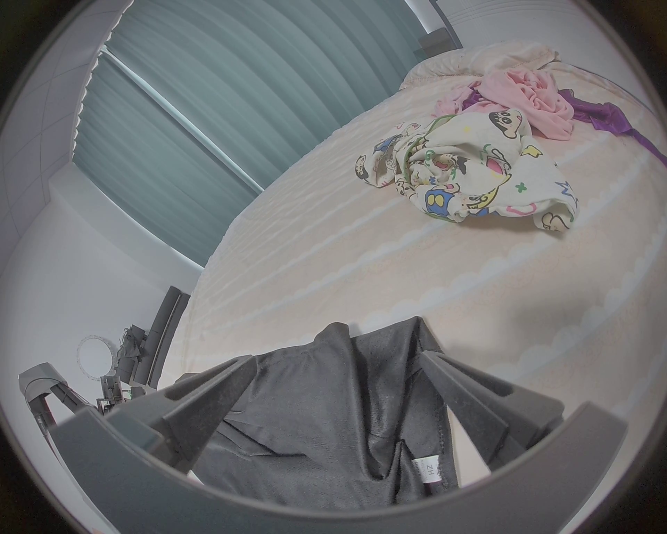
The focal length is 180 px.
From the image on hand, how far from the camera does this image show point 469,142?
0.13m

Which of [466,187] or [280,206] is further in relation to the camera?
[280,206]

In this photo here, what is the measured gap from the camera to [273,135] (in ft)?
3.73

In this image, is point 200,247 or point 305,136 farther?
point 200,247

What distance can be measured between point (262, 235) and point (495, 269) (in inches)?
21.92

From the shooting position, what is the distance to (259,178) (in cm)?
139.6

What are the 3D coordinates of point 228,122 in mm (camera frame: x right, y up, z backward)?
(-798, 1101, -1017)

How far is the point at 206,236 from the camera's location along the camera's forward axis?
184.7 cm

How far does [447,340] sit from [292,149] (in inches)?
60.36

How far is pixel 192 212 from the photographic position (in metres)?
1.59

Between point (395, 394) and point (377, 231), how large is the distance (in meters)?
0.18

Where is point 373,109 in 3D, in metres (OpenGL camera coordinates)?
(0.202, 0.778, -0.699)

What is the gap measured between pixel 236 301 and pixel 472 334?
17.59 inches

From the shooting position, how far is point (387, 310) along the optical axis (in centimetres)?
16.3

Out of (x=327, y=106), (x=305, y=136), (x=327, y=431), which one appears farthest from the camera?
(x=305, y=136)

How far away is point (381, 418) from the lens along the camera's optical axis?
10.2 centimetres

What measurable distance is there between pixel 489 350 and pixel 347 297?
0.14 metres

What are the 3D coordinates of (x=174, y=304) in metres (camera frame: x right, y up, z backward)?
(-1.854, -0.433, -1.665)

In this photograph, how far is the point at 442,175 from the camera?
0.569ft

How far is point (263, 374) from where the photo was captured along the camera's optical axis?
0.20m

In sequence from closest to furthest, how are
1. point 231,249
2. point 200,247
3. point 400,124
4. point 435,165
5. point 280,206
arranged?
point 435,165
point 400,124
point 280,206
point 231,249
point 200,247

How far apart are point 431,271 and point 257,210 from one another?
0.90 metres
